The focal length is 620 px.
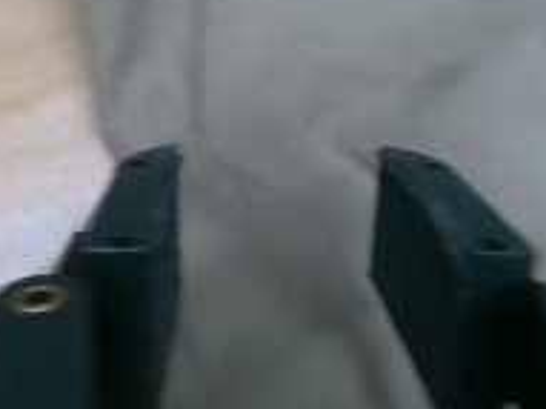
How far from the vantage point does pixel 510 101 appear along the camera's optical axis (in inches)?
6.40

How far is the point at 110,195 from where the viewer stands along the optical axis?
0.288ft

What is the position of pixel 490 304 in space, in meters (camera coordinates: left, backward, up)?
(-0.025, -0.076, -0.012)

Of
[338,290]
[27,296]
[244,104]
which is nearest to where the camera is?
[27,296]

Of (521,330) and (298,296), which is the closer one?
(521,330)

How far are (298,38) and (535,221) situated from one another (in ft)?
0.24

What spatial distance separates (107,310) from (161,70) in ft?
0.32

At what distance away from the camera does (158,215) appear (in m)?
0.08

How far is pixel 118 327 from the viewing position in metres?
0.08

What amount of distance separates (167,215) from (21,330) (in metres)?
0.03

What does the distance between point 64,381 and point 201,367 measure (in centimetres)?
7.2

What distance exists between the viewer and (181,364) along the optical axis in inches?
4.81

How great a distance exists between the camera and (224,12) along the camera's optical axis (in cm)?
16.7

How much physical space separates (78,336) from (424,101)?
122mm

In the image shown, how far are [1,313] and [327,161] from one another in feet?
0.30

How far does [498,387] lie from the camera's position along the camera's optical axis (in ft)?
0.26

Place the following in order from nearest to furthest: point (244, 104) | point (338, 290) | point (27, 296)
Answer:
1. point (27, 296)
2. point (338, 290)
3. point (244, 104)

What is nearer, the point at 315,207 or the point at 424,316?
the point at 424,316

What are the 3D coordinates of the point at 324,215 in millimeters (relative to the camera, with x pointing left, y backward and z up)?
(-11, -138, -2)

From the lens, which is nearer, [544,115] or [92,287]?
[92,287]

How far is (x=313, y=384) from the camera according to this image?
5.22 inches

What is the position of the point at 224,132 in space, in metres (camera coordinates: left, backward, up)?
(0.012, -0.152, 0.018)

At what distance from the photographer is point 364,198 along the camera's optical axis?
141 mm
